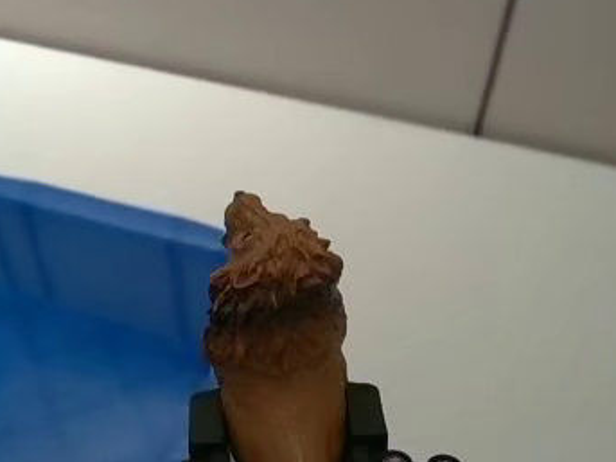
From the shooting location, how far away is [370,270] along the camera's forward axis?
0.391 meters

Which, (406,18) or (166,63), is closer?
(406,18)

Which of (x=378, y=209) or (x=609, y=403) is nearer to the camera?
(x=609, y=403)

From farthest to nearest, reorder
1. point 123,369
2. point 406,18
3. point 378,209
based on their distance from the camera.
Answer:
point 406,18
point 378,209
point 123,369

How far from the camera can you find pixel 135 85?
0.505 m

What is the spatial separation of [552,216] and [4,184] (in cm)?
30.8

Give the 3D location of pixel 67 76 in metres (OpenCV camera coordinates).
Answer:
(-0.176, -0.113, 0.508)

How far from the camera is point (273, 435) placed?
154 mm

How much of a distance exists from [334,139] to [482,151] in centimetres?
9.7

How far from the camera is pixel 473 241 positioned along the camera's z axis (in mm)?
413

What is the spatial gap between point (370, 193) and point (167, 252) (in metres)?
0.169

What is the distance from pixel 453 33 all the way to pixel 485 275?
0.162 m

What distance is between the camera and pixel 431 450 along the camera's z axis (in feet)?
1.030

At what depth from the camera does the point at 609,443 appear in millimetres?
322

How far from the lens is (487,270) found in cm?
39.6

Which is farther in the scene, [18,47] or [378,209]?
[18,47]

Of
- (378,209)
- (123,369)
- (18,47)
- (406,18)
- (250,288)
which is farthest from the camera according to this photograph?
(18,47)

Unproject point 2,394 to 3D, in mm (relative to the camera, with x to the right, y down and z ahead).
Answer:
(-139, 75, 313)

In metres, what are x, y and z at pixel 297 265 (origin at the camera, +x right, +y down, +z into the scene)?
(-0.003, 0.008, 0.158)

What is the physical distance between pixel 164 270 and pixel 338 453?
17.5 centimetres

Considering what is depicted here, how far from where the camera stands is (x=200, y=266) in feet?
1.001

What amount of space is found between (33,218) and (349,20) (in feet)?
0.835

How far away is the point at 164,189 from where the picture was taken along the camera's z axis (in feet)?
1.417
